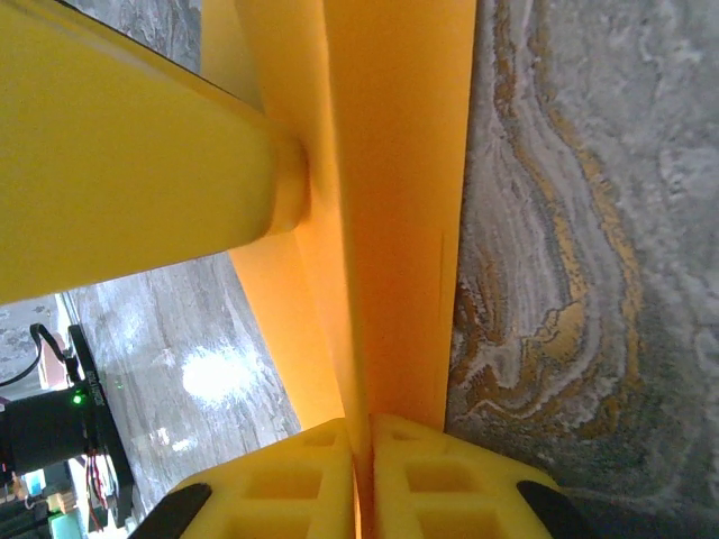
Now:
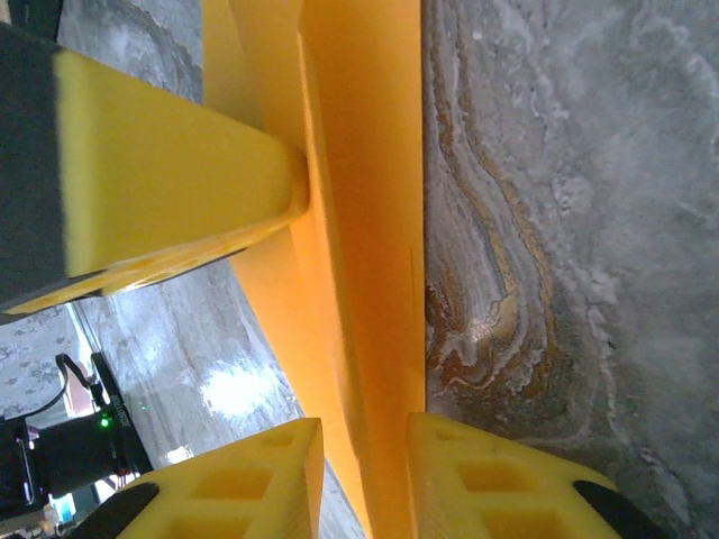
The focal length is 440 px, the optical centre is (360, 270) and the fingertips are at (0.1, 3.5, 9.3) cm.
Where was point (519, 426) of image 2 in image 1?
[570, 471]
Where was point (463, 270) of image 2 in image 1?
[511, 265]
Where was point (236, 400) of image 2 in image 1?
[214, 391]
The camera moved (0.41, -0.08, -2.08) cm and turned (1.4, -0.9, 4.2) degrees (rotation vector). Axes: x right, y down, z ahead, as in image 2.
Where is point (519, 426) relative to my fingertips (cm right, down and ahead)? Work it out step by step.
Same point in image 1: (570, 471)
Lens distortion: small
With the camera's turn undone = (570, 471) rotated by (-1.4, 0.9, -4.2) degrees = (596, 469)
Disparity in x = 596 − 519 = 77 px
Pixels from centre = 596 − 360 = 236 px
Depth = (focal length × move right − pixels from centre × move ahead) / disparity = (440 × 0.41 − 236 × (-2.08)) / 77 = (180.4 − (-490.88)) / 77 = 671.28 / 77 = 8.7 cm
Right of the camera = (x − centre x) × depth / focal length = (519 − 360) × 8.7 / 440 = 3.1 cm
Down from the camera = (y − centre y) × depth / focal length = (426 − 270) × 8.7 / 440 = 3.1 cm
Offset = (right, down, depth) − fingertips = (3.1, 3.1, 8.7) − (0.1, 3.5, 9.3) = (3.0, -0.4, -0.6) cm
Would closing now pinch that exact spot? maybe
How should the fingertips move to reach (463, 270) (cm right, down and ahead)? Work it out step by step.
Same point in image 1: (511, 265)
Lens distortion: small
With the camera's turn undone = (511, 265) rotated by (-1.4, 0.9, -4.2) degrees = (518, 264)
Disparity in x = 518 − 463 = 55 px
Pixels from centre = 518 − 360 = 158 px
Depth = (focal length × move right − pixels from centre × move ahead) / disparity = (440 × 0.41 − 158 × (-2.08)) / 55 = (180.4 − (-328.64)) / 55 = 509.04 / 55 = 9.3 cm
Right of the camera = (x − centre x) × depth / focal length = (463 − 360) × 9.3 / 440 = 2.2 cm
Down from the camera = (y − centre y) × depth / focal length = (270 − 270) × 9.3 / 440 = 0.0 cm
Offset = (right, down, depth) − fingertips = (2.2, 0.0, 9.3) − (0.1, 3.5, 9.3) = (2.1, -3.5, 0.0) cm
Would closing now pinch that exact spot? no
